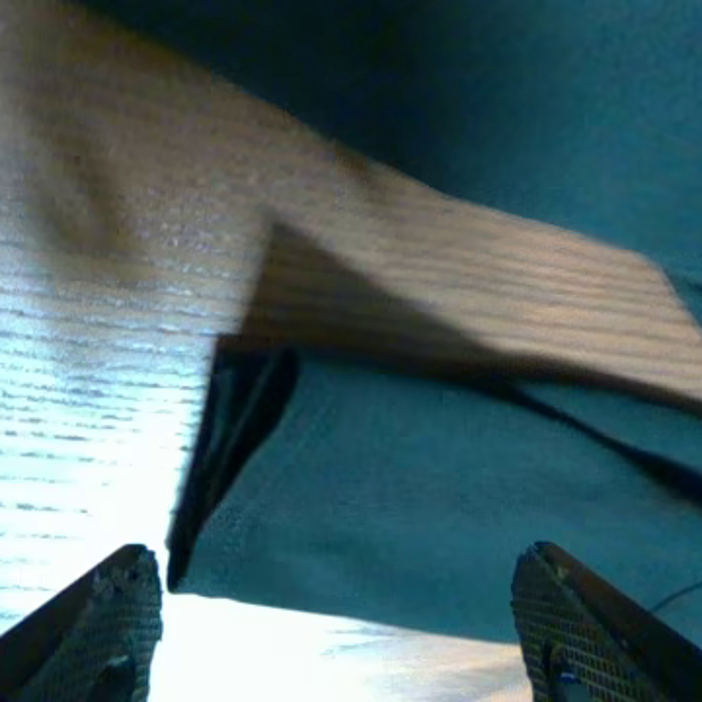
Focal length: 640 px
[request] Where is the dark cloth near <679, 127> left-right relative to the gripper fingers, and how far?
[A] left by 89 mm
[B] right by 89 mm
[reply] B
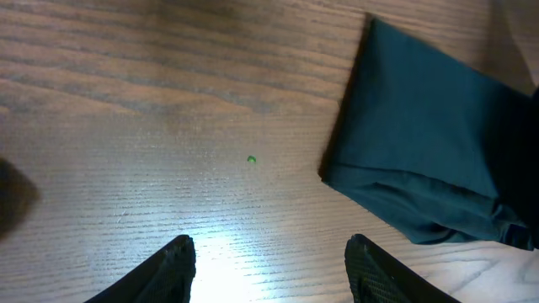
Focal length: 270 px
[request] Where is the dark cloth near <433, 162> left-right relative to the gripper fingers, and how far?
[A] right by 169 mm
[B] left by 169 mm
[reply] A
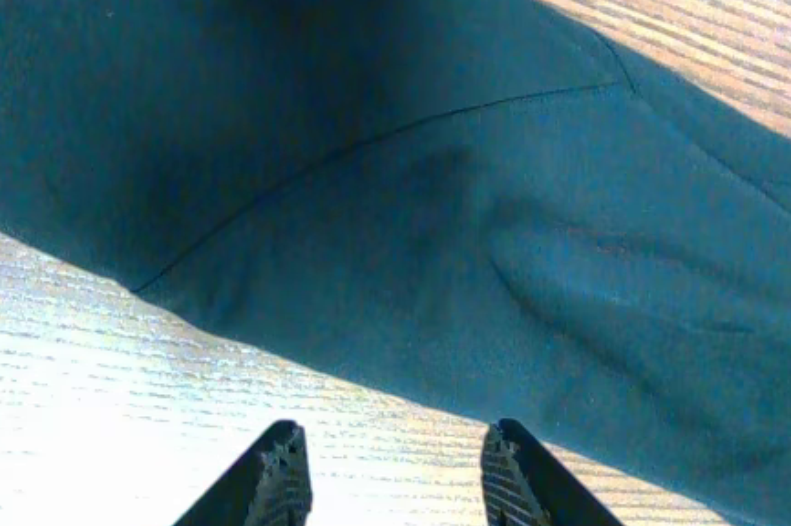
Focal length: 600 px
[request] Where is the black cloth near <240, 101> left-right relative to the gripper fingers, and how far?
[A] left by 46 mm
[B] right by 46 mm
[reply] A
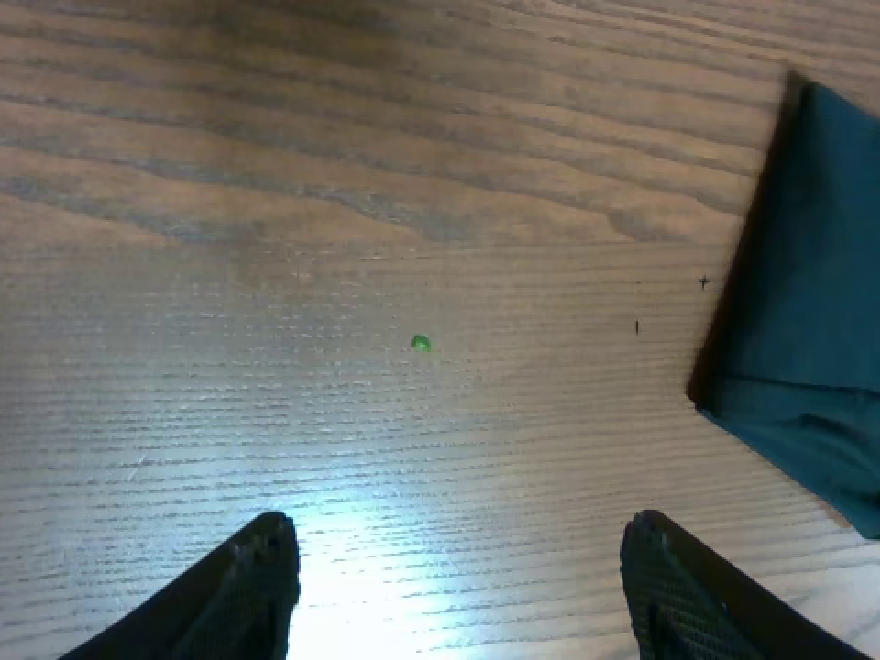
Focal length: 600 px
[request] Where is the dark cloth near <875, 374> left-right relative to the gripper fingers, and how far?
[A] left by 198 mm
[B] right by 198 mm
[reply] B
